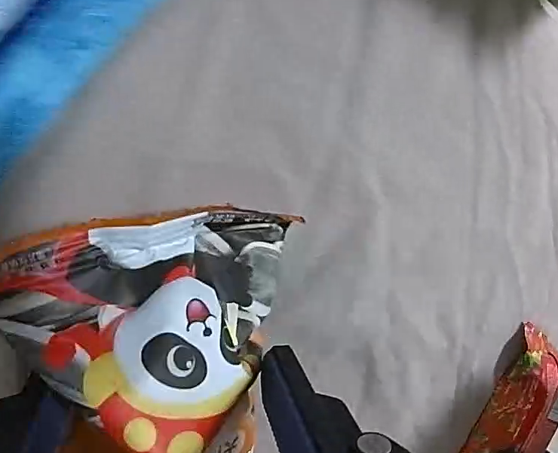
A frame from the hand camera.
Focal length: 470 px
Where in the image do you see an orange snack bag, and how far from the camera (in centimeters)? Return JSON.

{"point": [152, 363], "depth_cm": 8.3}

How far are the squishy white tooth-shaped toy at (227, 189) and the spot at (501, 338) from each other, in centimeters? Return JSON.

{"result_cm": null}

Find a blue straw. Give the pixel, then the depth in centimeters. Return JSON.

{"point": null, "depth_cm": null}

